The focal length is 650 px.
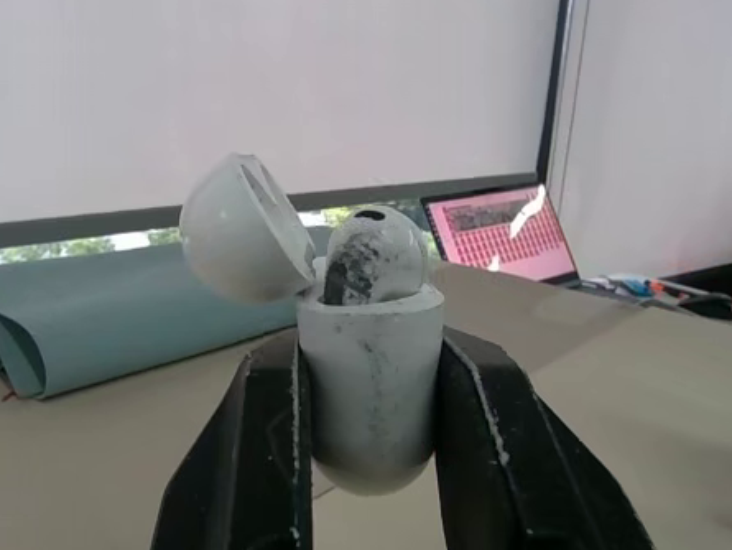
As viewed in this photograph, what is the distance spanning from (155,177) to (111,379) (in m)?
0.455

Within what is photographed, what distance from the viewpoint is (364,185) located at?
3.596 ft

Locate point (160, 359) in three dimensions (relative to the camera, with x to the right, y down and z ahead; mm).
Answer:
(-144, 59, 444)

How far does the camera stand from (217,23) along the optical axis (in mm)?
846

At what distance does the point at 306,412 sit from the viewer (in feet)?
0.249

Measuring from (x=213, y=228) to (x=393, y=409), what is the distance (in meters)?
0.032

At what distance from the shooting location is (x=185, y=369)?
0.448 m

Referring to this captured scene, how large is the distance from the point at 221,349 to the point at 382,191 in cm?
67.9

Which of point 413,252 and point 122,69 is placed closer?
point 413,252

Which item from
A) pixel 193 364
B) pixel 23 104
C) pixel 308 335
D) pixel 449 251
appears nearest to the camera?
pixel 308 335

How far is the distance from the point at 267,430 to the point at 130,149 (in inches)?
31.44

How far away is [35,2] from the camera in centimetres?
68.5

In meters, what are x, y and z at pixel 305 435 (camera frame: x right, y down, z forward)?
(-0.007, 0.018, 0.071)

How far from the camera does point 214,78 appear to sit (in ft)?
2.822

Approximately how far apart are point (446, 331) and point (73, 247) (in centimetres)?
76.5

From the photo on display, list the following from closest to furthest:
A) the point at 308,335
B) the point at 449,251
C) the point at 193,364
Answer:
the point at 308,335 < the point at 193,364 < the point at 449,251

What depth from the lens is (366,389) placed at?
3.18 inches

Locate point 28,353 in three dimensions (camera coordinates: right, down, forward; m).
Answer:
(-0.216, 0.050, 0.398)

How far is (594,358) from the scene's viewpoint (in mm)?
513

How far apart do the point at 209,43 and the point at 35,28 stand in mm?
221

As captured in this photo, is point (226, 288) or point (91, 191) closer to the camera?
point (226, 288)

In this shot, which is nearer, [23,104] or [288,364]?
[288,364]

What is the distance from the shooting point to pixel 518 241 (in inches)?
46.03
